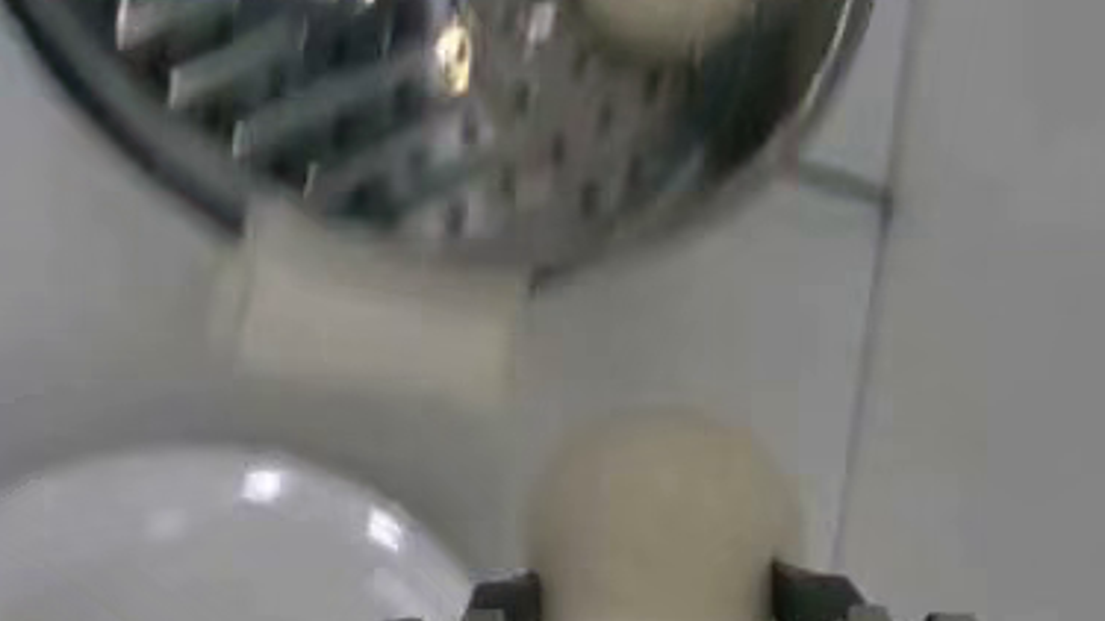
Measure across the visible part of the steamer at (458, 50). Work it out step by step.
Physical size: about 26.7 cm
Edges: (36, 50), (856, 50)
Size in the image = 856 - 36 = 820 px
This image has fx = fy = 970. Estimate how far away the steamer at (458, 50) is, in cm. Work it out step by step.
Depth = focal length * physical size / size in the image = 970 * 26.7 / 820 = 31.6 cm
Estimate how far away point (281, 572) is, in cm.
45.3
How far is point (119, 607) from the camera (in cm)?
42.5
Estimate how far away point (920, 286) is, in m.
0.60
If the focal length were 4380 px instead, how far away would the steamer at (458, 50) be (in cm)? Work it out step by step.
Depth = focal length * physical size / size in the image = 4380 * 26.7 / 820 = 142.6 cm
